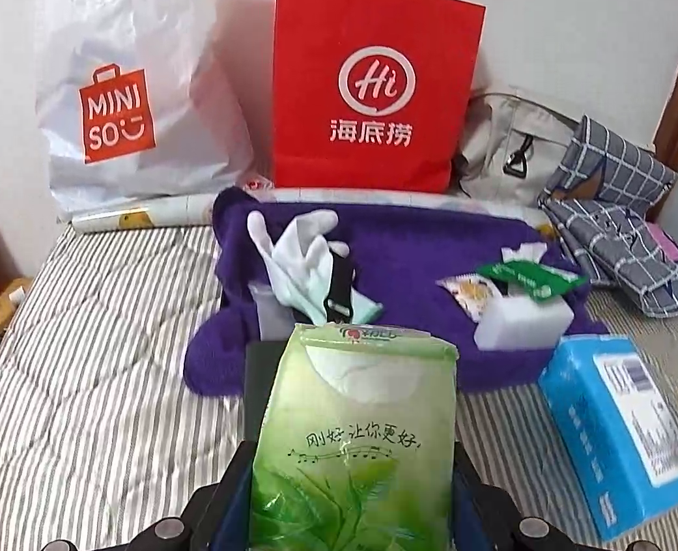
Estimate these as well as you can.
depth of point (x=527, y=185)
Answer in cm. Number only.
49.5
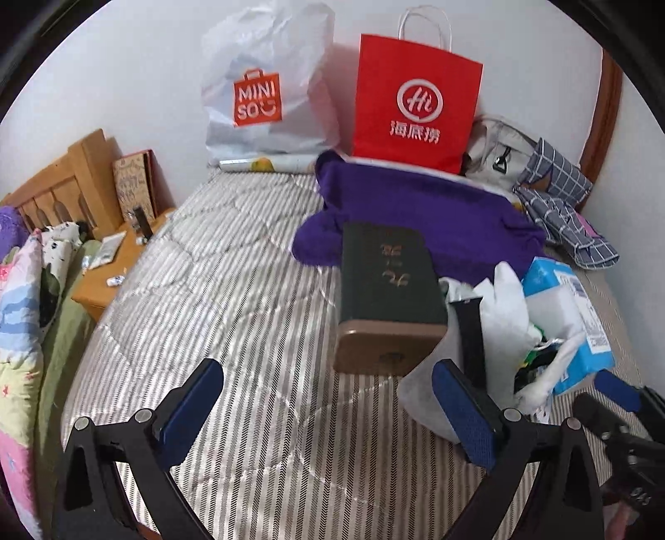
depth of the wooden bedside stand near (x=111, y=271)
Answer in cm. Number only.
47.4
